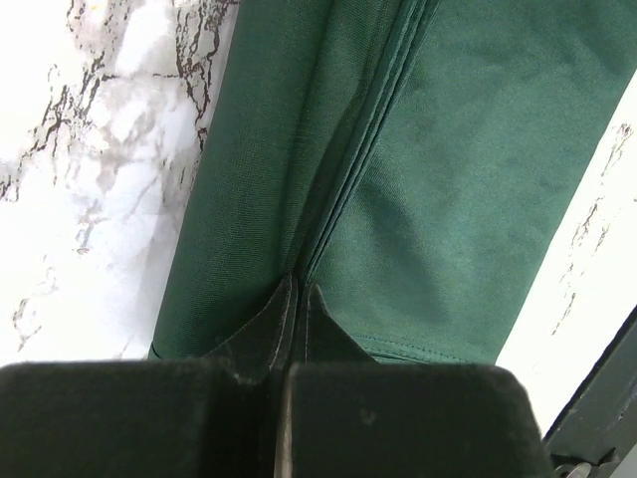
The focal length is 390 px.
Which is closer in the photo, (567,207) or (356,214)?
(356,214)

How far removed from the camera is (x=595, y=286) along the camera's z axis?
0.235 meters

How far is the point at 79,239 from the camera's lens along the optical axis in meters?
0.120

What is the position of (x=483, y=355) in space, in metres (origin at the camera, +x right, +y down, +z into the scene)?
(0.089, 0.061, 0.213)

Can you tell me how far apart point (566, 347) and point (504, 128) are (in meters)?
0.167

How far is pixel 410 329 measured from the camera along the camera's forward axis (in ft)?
0.615

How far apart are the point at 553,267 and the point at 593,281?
42mm

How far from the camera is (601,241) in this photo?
21.9 cm

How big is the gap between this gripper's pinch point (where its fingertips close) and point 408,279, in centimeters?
5.1

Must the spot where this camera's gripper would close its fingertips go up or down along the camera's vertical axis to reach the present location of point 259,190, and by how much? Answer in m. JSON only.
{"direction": "up", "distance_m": 0.036}

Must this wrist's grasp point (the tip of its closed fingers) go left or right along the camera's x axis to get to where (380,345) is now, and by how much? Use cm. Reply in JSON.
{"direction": "right", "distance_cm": 3.4}

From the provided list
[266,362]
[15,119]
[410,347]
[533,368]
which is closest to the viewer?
[266,362]

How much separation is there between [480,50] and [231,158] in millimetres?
100

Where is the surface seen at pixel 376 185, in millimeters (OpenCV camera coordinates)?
(21, -22, 150)

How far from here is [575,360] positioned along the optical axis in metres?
0.261

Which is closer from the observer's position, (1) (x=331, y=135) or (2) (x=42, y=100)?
(2) (x=42, y=100)

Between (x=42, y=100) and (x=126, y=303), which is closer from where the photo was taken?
(x=42, y=100)

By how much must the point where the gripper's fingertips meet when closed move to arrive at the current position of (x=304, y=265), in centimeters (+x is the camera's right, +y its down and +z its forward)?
(0.0, -1.0, 0.1)

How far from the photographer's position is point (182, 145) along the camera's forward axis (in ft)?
0.395

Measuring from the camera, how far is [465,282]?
0.608 ft

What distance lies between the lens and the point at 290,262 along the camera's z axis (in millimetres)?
149

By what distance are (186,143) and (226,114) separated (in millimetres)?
16

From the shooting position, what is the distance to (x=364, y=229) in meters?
0.157

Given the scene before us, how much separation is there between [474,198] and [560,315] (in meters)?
0.119

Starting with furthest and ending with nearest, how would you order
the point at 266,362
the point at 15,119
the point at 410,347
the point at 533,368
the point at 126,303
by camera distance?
the point at 533,368, the point at 410,347, the point at 126,303, the point at 15,119, the point at 266,362

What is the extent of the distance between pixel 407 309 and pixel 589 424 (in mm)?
238

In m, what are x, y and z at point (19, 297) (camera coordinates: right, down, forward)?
(-0.094, 0.017, 0.120)
